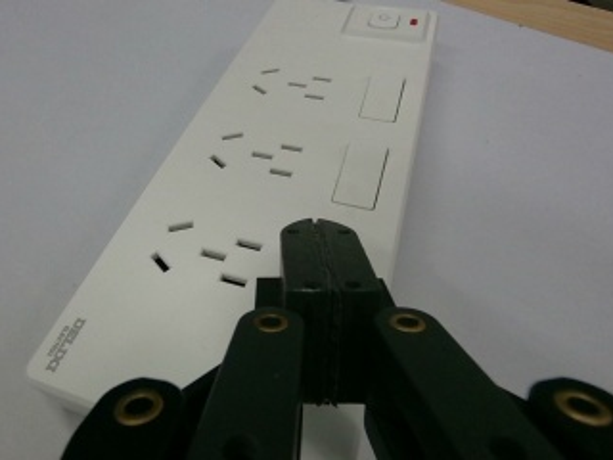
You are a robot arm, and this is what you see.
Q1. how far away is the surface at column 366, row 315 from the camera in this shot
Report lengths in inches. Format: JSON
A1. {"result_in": 3.0}

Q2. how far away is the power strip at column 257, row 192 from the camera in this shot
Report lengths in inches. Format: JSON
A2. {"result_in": 5.4}

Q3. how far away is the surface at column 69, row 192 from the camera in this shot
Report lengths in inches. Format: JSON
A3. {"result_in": 6.7}

